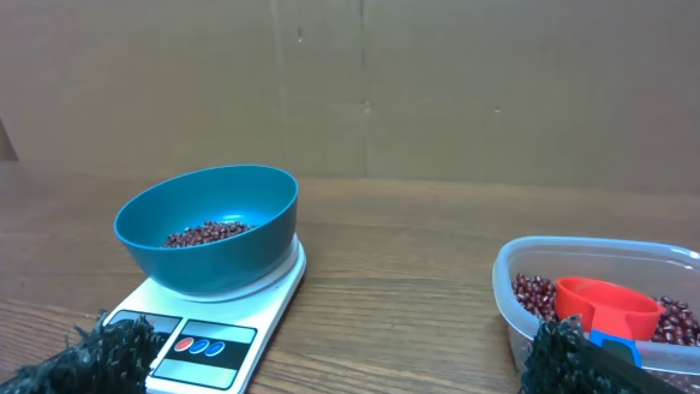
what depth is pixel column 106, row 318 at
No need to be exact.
I'd estimate 0.38 m.

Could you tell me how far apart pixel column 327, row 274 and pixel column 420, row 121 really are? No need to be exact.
I get 0.30 m.

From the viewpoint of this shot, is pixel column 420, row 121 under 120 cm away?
Yes.

